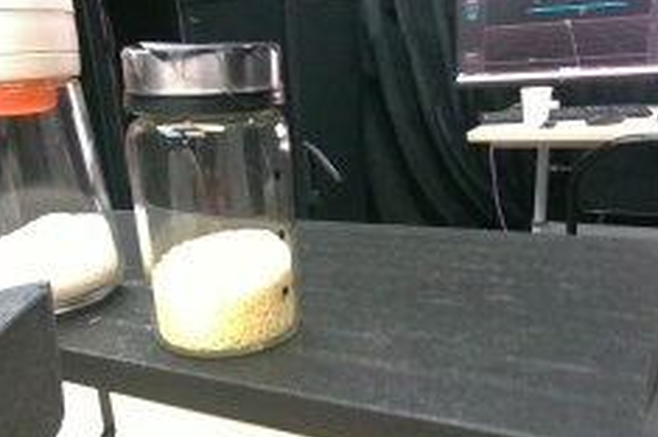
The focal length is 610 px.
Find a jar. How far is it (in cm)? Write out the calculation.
Position in the image: (208, 135)
Edge pixels: (203, 45), (220, 353)
Size in the image = sqrt((220 - 203)**2 + (353 - 45)**2) = 308 px
True size ~ 10.3 cm
Depth = focal length * true size / size in the image = 610 * 10.3 / 308 = 20.4 cm
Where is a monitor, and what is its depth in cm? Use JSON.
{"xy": [567, 12], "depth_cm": 171.8}
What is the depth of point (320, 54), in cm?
181.8
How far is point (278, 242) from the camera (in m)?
0.215
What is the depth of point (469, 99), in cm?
214.0
